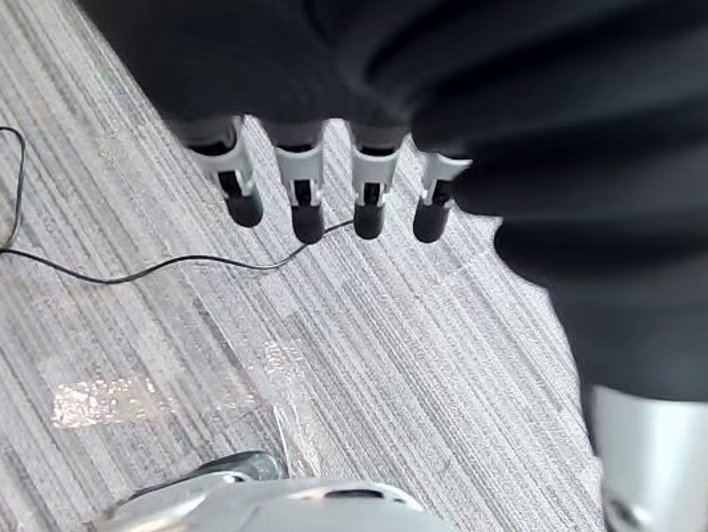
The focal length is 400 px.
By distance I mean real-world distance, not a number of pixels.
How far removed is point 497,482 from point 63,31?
42.66 inches

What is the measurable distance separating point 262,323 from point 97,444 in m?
0.275

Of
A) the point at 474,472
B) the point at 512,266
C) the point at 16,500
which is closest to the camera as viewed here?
the point at 512,266

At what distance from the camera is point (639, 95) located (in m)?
0.064

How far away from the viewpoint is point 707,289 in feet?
0.272

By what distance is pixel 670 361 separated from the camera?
0.096 meters

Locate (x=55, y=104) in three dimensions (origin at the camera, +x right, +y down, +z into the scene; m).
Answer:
(-0.492, -0.265, 0.681)

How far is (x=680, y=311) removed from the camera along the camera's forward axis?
8.7 centimetres

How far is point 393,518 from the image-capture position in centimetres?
21.5

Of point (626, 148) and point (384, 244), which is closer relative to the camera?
point (626, 148)

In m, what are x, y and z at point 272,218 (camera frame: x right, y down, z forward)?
(-0.141, -0.082, 0.710)

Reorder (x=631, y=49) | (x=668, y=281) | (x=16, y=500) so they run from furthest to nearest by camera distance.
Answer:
(x=16, y=500), (x=668, y=281), (x=631, y=49)

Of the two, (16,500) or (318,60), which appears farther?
(16,500)

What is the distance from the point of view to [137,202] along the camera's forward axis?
657 mm

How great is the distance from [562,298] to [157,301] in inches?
24.54

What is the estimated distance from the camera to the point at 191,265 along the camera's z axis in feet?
2.114

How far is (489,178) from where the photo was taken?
0.081 m

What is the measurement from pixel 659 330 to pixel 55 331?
69.9cm

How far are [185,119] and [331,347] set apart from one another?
23.53 inches

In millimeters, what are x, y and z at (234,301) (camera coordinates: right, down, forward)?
(-191, 57, 644)

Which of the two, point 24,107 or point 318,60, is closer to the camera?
point 318,60

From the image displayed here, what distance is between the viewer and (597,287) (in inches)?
3.67

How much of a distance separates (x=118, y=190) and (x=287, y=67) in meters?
0.696
